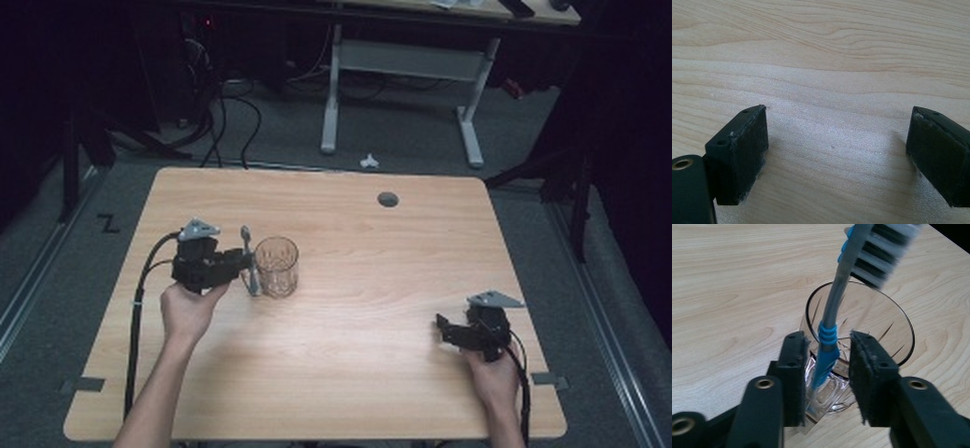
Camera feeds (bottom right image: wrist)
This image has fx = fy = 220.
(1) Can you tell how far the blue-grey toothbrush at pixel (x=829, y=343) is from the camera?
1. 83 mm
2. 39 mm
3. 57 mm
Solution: 1.
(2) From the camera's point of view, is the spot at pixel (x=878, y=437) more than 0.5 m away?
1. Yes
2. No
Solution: 2.
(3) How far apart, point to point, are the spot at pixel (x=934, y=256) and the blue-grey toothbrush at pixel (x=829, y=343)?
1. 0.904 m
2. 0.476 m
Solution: 2.
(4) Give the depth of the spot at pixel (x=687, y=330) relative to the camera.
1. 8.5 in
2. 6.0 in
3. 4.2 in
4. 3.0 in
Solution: 1.
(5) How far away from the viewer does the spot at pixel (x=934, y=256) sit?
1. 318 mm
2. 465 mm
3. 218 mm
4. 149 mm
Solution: 2.
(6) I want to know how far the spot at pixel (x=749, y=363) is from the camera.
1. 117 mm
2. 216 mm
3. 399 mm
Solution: 2.
